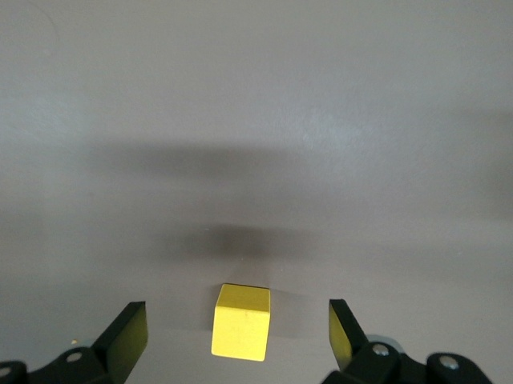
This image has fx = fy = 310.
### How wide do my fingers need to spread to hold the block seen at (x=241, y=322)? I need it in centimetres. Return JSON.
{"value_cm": 5.0}

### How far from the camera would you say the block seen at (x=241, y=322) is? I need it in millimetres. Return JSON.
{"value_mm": 277}

